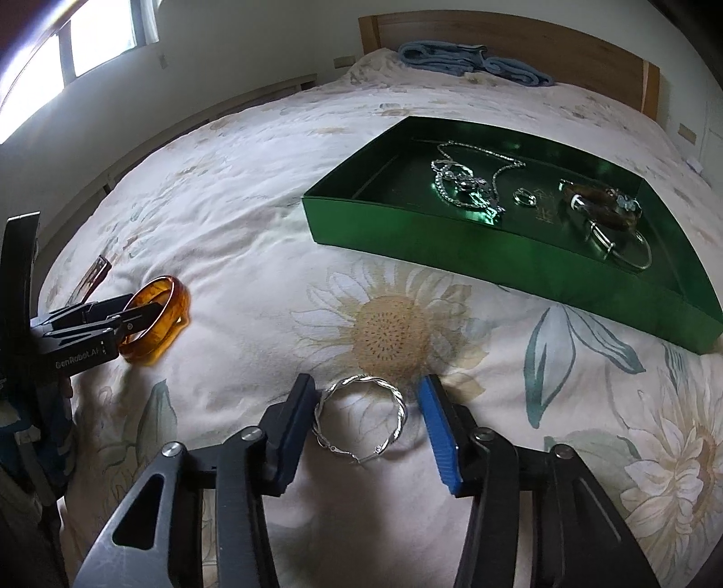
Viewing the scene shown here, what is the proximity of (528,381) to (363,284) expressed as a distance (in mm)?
93

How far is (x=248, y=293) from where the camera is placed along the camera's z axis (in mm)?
155

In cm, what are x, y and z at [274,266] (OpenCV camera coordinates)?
(-5.9, -2.6, 16.7)

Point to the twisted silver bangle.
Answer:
(360, 419)

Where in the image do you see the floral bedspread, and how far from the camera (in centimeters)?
(253, 235), 19.5 centimeters

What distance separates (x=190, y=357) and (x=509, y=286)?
0.18 metres

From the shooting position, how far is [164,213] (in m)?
0.28

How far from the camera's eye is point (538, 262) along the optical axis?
0.12 m

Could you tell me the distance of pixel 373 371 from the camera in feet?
0.37

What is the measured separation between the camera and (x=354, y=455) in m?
0.09

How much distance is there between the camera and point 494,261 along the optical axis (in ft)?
0.42

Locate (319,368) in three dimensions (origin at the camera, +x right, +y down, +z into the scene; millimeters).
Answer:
(-21, 26, 117)

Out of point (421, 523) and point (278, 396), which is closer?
point (421, 523)

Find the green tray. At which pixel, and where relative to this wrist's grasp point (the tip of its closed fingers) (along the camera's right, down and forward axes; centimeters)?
[457,235], offset (4.2, -7.2, -0.1)

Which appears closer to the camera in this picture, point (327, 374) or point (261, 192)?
point (327, 374)

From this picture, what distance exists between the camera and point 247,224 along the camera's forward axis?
20.7 centimetres

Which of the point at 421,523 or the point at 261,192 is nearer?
the point at 421,523

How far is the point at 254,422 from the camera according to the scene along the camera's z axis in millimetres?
105

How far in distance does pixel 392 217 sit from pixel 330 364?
79mm

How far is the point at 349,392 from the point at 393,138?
0.797 ft
